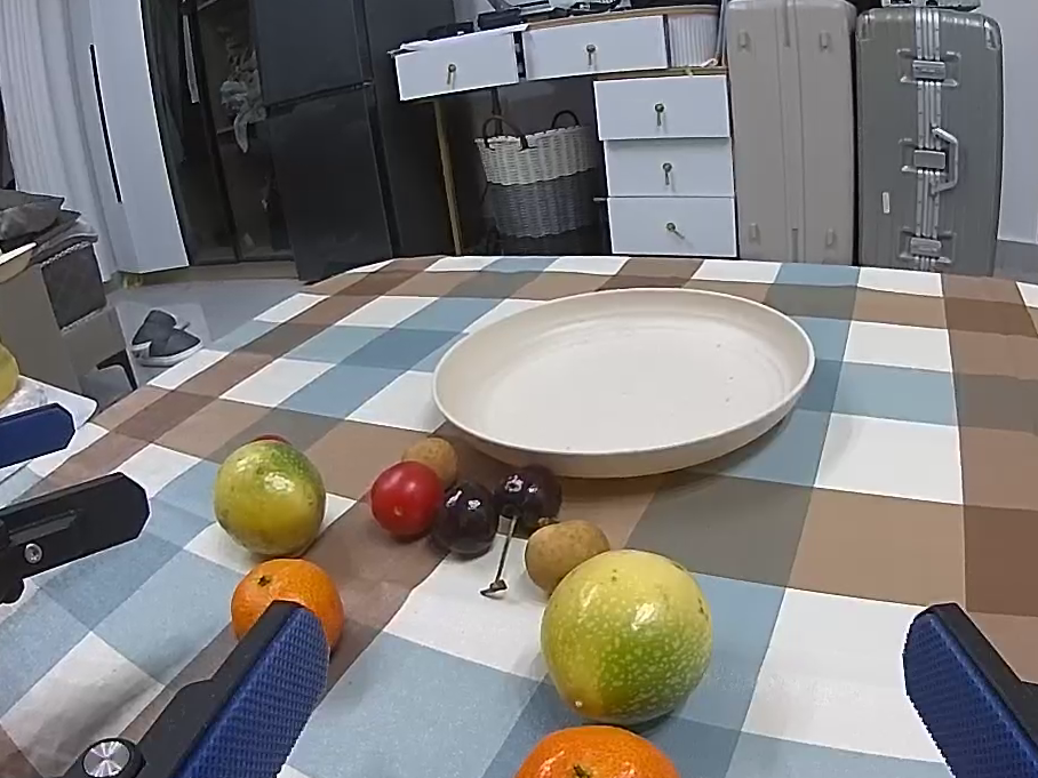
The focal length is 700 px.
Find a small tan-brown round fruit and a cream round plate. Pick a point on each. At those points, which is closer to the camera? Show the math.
Small tan-brown round fruit: at (560, 545), depth ≈ 23.2 cm
Cream round plate: at (612, 381), depth ≈ 38.2 cm
Compare the depths: 23.2 < 38.2
Answer: small tan-brown round fruit
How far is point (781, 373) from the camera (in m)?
0.360
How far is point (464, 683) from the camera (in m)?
0.211
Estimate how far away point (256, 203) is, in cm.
234.2
